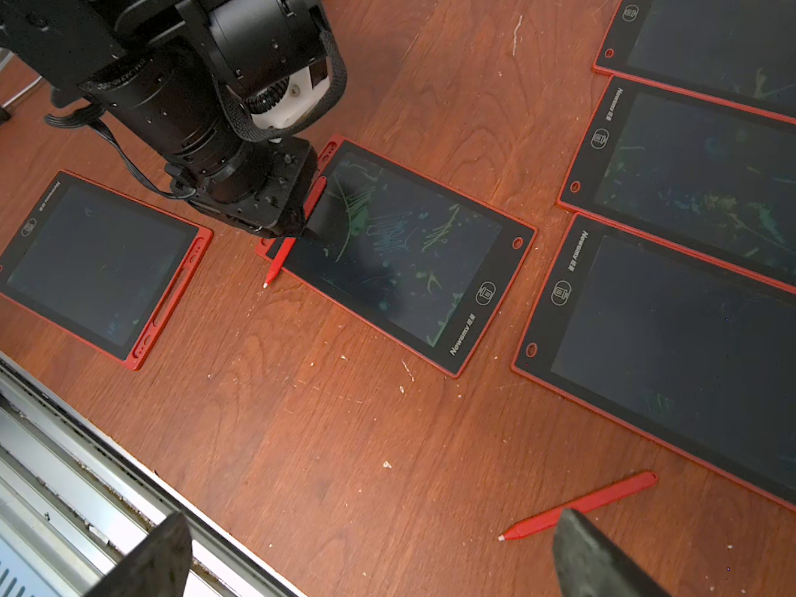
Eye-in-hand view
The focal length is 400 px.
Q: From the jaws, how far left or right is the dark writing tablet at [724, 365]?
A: right: 25.4cm
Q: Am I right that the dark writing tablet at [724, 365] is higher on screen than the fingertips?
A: yep
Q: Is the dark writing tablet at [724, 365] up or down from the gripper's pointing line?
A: down
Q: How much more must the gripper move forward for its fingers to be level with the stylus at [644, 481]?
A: 14.1cm
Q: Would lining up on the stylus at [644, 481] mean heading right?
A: yep
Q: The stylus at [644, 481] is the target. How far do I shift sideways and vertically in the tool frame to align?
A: right: 18.3cm / down: 13.9cm
